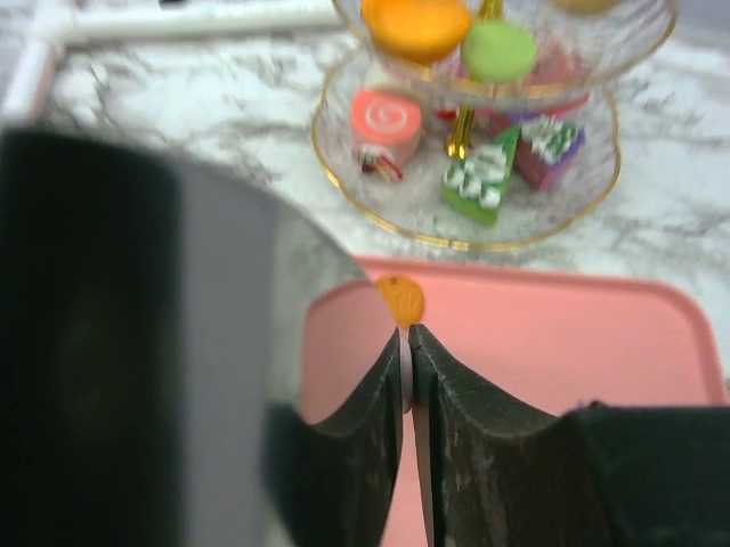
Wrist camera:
<question>If you stood opposite the camera facing the lens, which side is the green wedge cake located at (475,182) on, left or right?</question>
<answer>left</answer>
<question>From the camera's view, which side of the gripper, right or left, is opposite the side the green wedge cake is on?</question>
<answer>left</answer>
